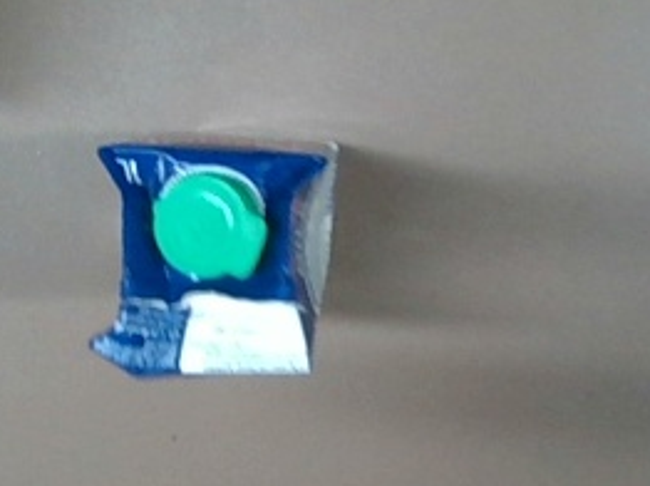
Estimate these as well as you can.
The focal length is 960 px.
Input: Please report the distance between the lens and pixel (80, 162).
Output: ~487 mm
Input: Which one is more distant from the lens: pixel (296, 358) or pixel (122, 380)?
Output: pixel (122, 380)
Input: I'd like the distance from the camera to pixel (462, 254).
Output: ~490 mm
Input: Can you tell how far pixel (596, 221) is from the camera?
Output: ~487 mm
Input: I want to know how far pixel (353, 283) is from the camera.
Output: ~493 mm
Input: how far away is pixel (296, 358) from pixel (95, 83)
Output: ~248 mm
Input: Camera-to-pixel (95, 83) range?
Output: ~482 mm
